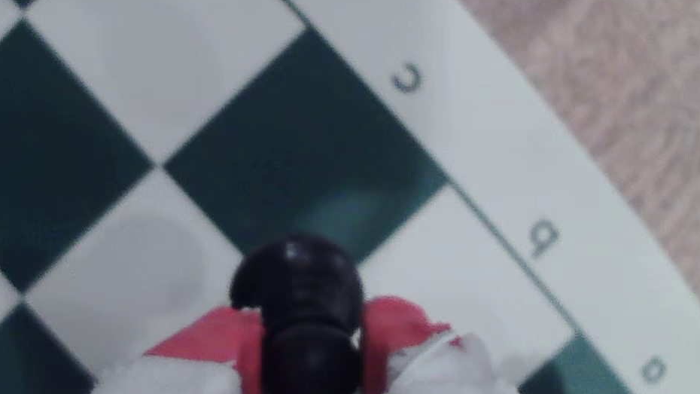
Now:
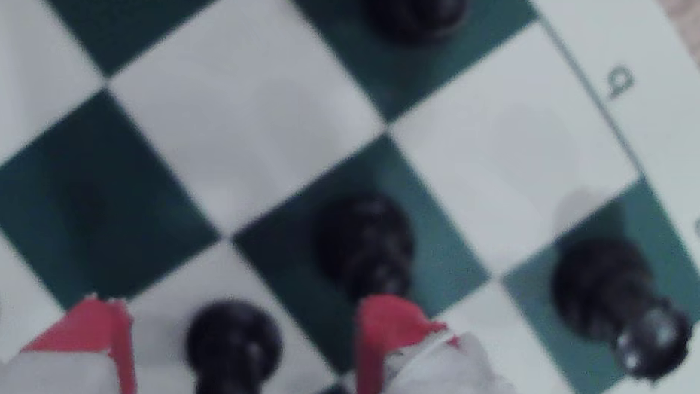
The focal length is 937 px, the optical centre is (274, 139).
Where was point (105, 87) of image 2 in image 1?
[22, 302]
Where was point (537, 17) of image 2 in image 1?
[447, 181]
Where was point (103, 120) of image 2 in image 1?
[23, 335]
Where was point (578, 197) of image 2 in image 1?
[513, 358]
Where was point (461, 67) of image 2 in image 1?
[371, 247]
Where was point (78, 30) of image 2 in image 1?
out of view
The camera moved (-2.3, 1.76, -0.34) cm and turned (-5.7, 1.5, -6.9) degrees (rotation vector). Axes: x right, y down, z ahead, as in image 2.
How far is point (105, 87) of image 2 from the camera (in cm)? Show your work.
In image 1: (22, 302)
Lens distortion: too large to triangulate
Depth: about 17.1 cm
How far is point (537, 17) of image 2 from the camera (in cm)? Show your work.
In image 1: (447, 181)
Lens distortion: too large to triangulate
Depth: about 16.6 cm
